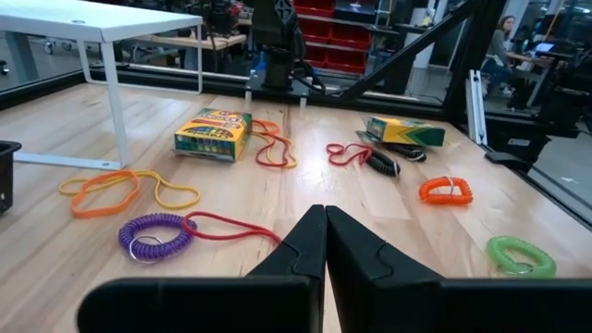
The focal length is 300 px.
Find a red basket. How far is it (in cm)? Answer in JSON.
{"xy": [350, 36], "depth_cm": 366.4}
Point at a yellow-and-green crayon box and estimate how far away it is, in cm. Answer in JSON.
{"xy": [393, 130], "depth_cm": 43.5}
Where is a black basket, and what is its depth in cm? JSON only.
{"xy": [9, 147], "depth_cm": 22.4}
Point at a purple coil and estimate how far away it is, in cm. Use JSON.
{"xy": [146, 251], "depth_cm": 21.0}
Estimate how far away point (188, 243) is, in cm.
22.8
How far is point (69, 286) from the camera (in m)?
0.187
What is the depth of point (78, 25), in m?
0.244
